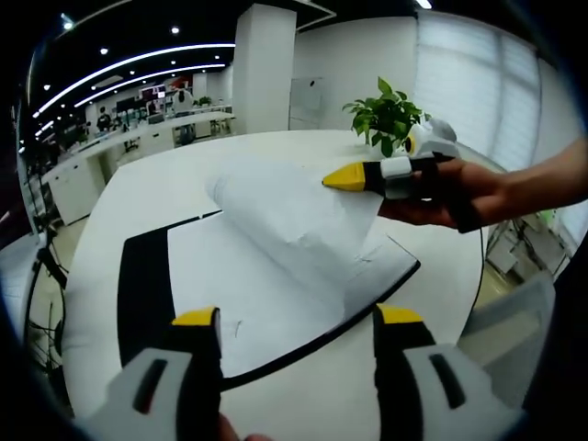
Operator: I want the one farther from the camera, point column 288, row 131 or point column 163, row 92.
Robot: point column 163, row 92
Operator: Please compare point column 269, row 69 and point column 308, row 328 and say which is nearer to the camera.
Robot: point column 308, row 328
Operator: Depth of point column 329, row 128 from the viewer (feet)? Leave out the unit.
Robot: 9.7
